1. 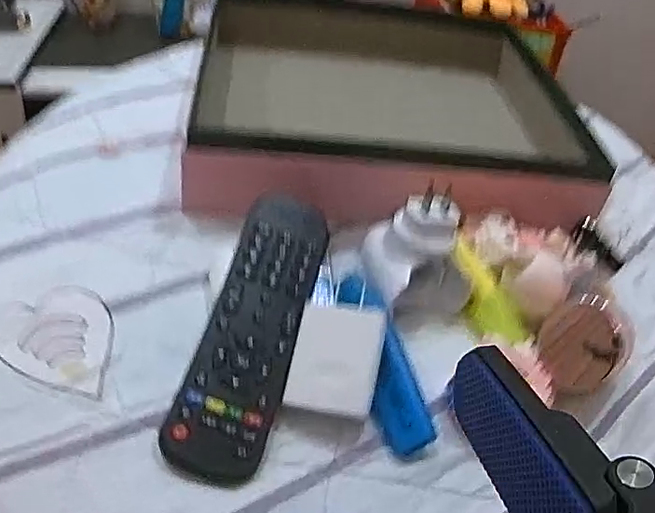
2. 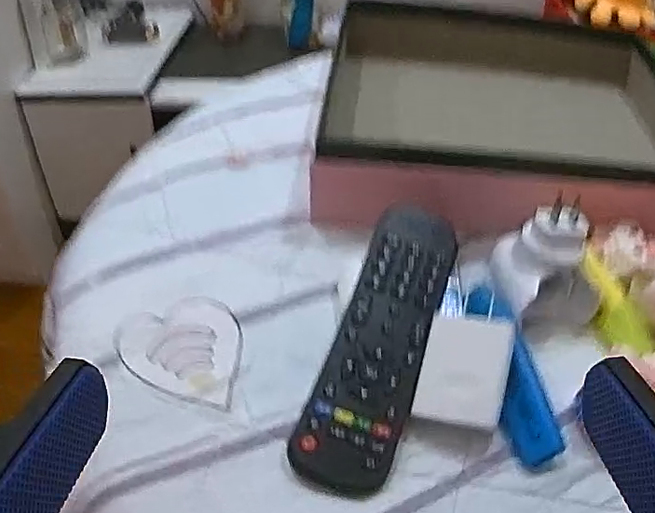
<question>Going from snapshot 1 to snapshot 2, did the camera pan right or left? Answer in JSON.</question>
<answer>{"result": "left"}</answer>
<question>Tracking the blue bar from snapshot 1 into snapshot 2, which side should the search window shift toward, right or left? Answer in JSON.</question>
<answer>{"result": "right"}</answer>
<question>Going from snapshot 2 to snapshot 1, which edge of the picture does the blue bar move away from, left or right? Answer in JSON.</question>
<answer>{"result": "right"}</answer>
